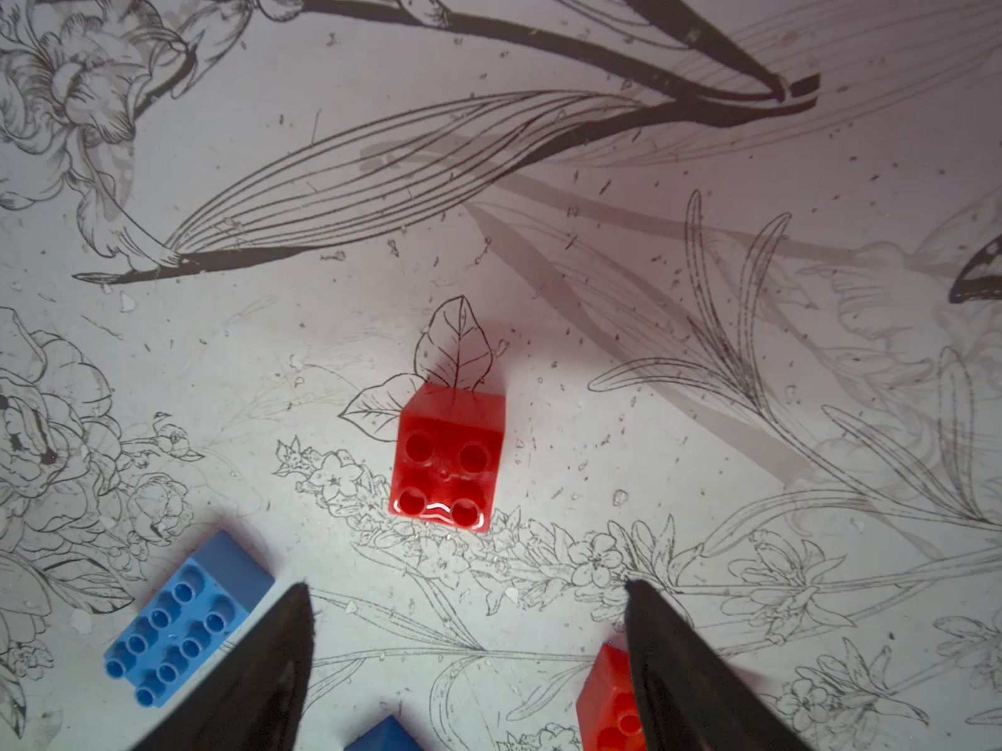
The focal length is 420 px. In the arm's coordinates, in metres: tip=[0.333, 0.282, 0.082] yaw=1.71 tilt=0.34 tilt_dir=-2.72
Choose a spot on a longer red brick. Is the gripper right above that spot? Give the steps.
Longer red brick: at (609, 701)
Going straight down, the gripper lands at: (480, 534)
Offset right in the image ~ 0.047 m
Offset up in the image ~ -0.072 m
Image right, in the arm's axes = (cos(yaw), sin(yaw)) = (cos(1.71), sin(1.71)) = (-0.139, 0.990)
Image up, in the arm's axes = (-sin(yaw), cos(yaw)) = (-0.990, -0.139)
Move = offset right * image right + offset up * image up = 0.047 * (-0.139, 0.990) + (-0.072) * (-0.990, -0.139) = (0.065, 0.057) m
Target = tip + move = (0.333, 0.282) + (0.065, 0.057) = (0.398, 0.339) m
Length of the move = sqrt(0.065**2 + 0.057**2) = 0.086 m
Lined up (within 0.02 m)? 0.086 >= 0.02, so no
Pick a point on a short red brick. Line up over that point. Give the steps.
Short red brick: at (448, 454)
Going straight down, the gripper lands at: (480, 534)
Offset right in the image ~ -0.010 m
Offset up in the image ~ 0.023 m
Image right, in the arm's axes = (cos(yaw), sin(yaw)) = (cos(1.71), sin(1.71)) = (-0.139, 0.990)
Image up, in the arm's axes = (-sin(yaw), cos(yaw)) = (-0.990, -0.139)
Move = offset right * image right + offset up * image up = -0.010 * (-0.139, 0.990) + 0.023 * (-0.990, -0.139) = (-0.021, -0.013) m
Target = tip + move = (0.333, 0.282) + (-0.021, -0.013) = (0.312, 0.269) m
Length of the move = sqrt((-0.021)**2 + (-0.013)**2) = 0.025 m
Already lined up (within 0.02 m)? 0.025 >= 0.02, so no
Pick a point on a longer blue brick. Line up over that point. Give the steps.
Longer blue brick: at (188, 618)
Going straight down, the gripper lands at: (480, 534)
Offset right in the image ~ -0.116 m
Offset up in the image ~ -0.052 m
Image right, in the arm's axes = (cos(yaw), sin(yaw)) = (cos(1.71), sin(1.71)) = (-0.139, 0.990)
Image up, in the arm's axes = (-sin(yaw), cos(yaw)) = (-0.990, -0.139)
Move = offset right * image right + offset up * image up = -0.116 * (-0.139, 0.990) + (-0.052) * (-0.990, -0.139) = (0.068, -0.108) m
Target = tip + move = (0.333, 0.282) + (0.068, -0.108) = (0.401, 0.174) m
Length of the move = sqrt(0.068**2 + (-0.108)**2) = 0.128 m
Already lined up (within 0.02 m)? 0.128 >= 0.02, so no
